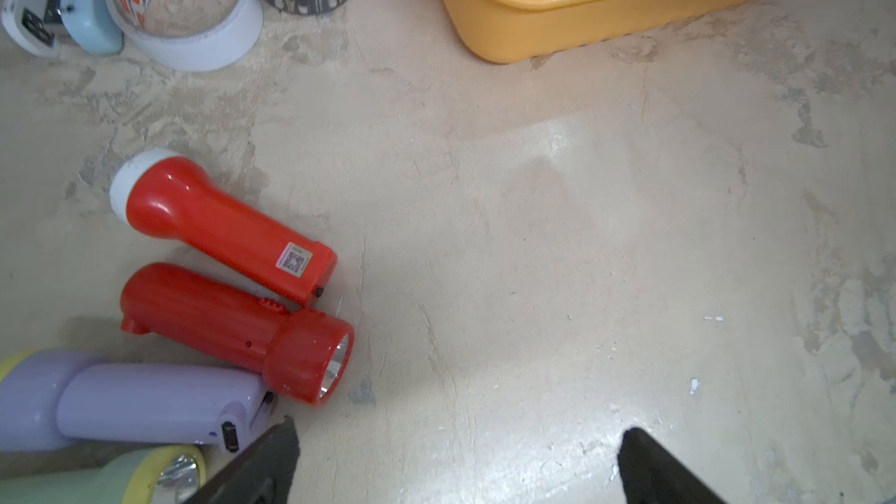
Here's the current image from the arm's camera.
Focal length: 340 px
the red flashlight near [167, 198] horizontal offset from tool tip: 16.3 cm left.
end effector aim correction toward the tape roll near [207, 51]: 17.8 cm left / 10.0 cm up.
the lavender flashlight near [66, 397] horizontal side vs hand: Left.
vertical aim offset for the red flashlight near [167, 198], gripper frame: 2.9 cm up.
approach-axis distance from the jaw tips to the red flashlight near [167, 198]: 11.8 cm.
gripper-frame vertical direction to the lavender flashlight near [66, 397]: Down.
